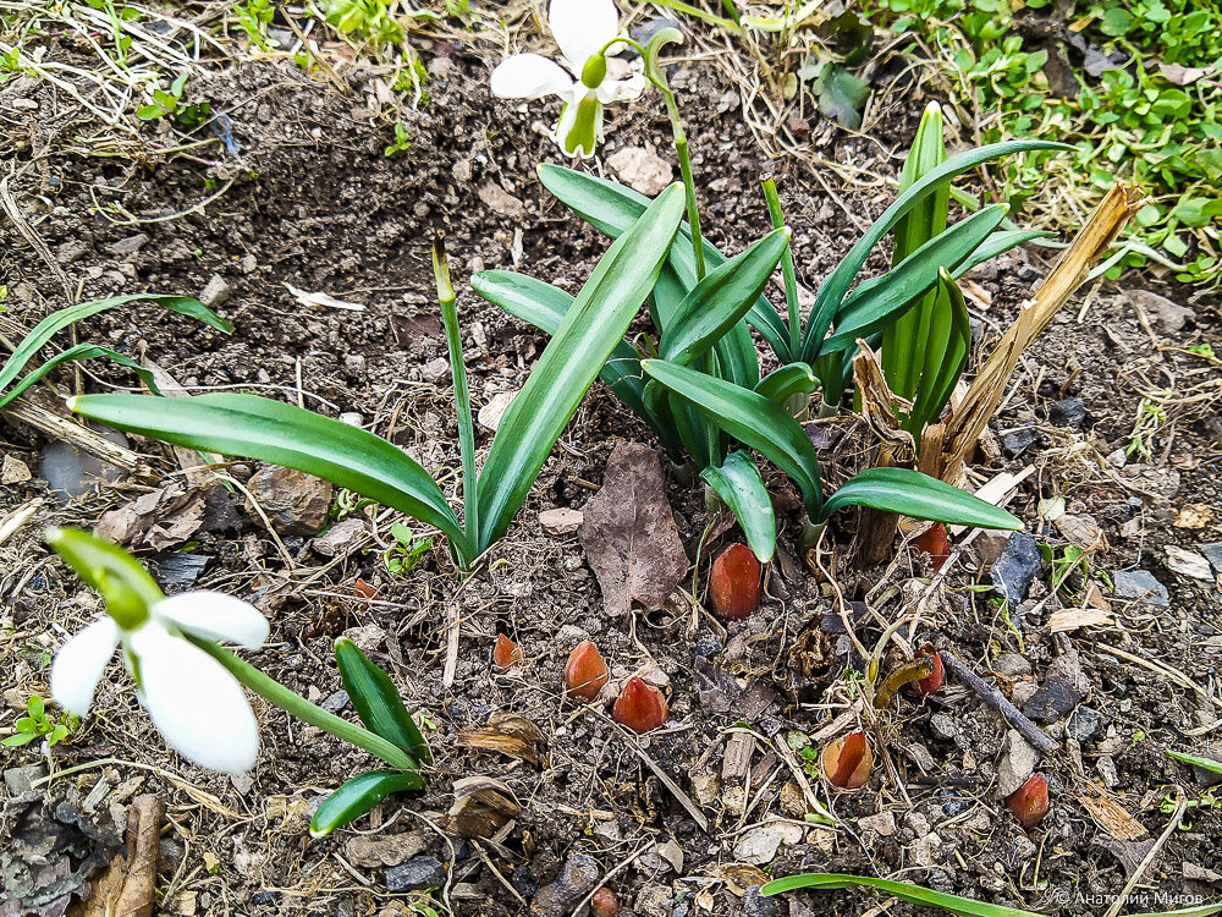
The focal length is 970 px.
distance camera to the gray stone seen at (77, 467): 13.1 inches
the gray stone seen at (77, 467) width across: 0.7 inches
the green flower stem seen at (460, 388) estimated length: 3.3 inches
